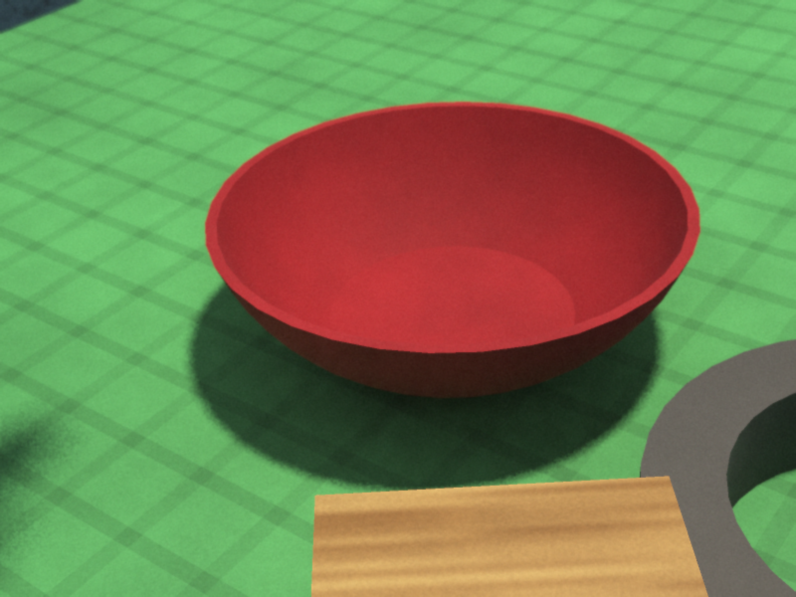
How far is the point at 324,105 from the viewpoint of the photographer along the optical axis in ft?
1.44

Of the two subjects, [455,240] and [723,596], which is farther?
[455,240]

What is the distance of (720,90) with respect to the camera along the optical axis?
436 millimetres

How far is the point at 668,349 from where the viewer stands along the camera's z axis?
0.30 metres

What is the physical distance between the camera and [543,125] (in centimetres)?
34.1

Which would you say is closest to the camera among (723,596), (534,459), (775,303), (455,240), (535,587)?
(535,587)

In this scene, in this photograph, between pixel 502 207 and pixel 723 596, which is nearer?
pixel 723 596

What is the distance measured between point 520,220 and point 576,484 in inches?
6.29

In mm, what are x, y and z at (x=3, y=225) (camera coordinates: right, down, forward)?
(-128, -24, 375)

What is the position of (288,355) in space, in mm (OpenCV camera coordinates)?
(-30, 15, 310)

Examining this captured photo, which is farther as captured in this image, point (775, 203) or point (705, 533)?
point (775, 203)

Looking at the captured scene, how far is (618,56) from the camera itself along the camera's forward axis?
1.531 ft

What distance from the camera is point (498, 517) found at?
0.19 m

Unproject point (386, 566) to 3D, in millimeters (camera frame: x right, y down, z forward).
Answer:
(-2, 42, 179)

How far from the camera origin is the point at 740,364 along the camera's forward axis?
0.26 meters

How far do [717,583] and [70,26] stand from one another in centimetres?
41.3

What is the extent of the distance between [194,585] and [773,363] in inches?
5.38

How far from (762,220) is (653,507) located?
0.19m

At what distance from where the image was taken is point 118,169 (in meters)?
0.40

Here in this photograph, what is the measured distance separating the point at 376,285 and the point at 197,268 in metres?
0.06

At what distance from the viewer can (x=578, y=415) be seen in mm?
285

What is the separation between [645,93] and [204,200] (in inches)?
6.80

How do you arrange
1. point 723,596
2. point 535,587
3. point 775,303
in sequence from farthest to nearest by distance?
point 775,303, point 723,596, point 535,587
